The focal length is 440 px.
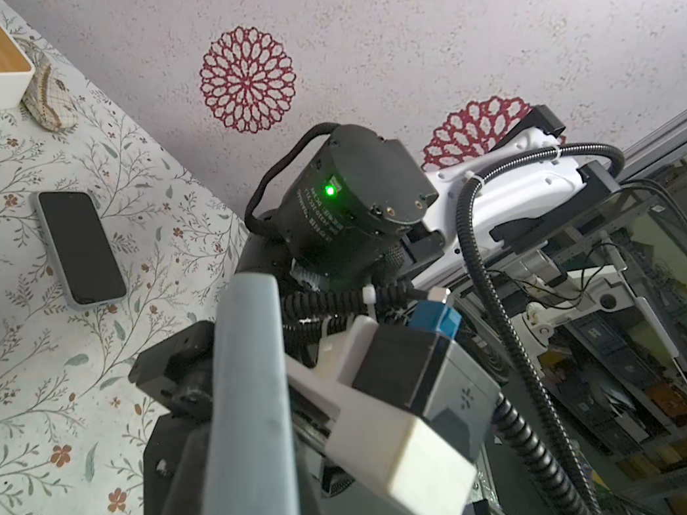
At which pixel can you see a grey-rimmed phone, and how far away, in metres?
[82, 248], 0.467 metres

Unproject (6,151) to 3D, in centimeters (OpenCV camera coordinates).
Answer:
(-41.2, -11.9, 45.6)

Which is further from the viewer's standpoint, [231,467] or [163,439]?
[163,439]

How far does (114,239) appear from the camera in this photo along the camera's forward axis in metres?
0.524

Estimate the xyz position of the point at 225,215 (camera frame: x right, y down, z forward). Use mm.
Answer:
(-209, -68, 742)

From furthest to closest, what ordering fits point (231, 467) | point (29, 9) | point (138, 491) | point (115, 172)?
point (29, 9)
point (115, 172)
point (138, 491)
point (231, 467)

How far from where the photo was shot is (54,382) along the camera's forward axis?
1.264 feet

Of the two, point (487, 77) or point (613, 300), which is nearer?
point (487, 77)

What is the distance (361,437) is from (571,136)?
0.757m

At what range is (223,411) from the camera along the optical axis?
0.071 meters

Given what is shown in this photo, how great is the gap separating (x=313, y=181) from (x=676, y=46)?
71.8 centimetres

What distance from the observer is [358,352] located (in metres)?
0.157

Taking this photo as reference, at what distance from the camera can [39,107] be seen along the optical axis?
49.8 cm

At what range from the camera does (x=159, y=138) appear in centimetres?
77.2

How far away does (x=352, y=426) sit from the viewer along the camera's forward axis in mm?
142

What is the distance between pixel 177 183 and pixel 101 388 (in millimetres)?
361

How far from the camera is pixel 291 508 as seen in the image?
0.065m
